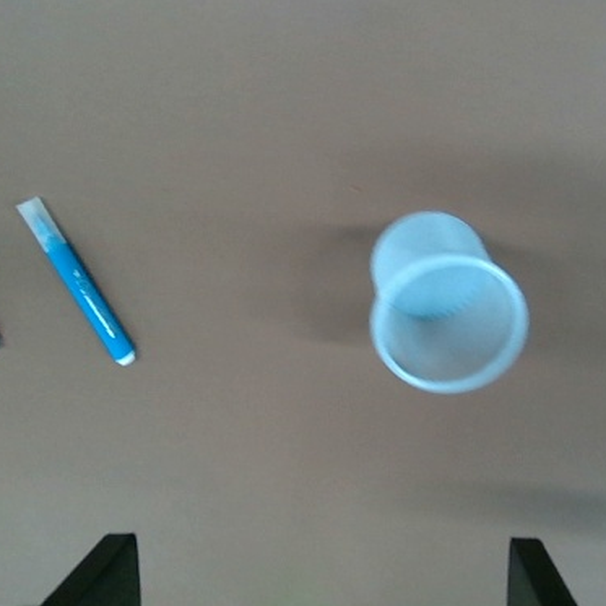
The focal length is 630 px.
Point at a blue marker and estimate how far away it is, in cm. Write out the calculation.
Location: (83, 299)
Opposite edges: (27, 201), (130, 363)
Span in pixels = sqrt((130 - 27)^2 + (363 - 201)^2) = 192 px
Physical span ≈ 13.3 cm
Depth = focal length * physical span / span in pixels = 630 * 13.3 / 192 = 43.6 cm
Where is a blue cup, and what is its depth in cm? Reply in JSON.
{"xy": [447, 322], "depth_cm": 46.2}
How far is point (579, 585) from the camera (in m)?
0.614
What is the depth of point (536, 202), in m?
0.440
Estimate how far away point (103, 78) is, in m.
0.392
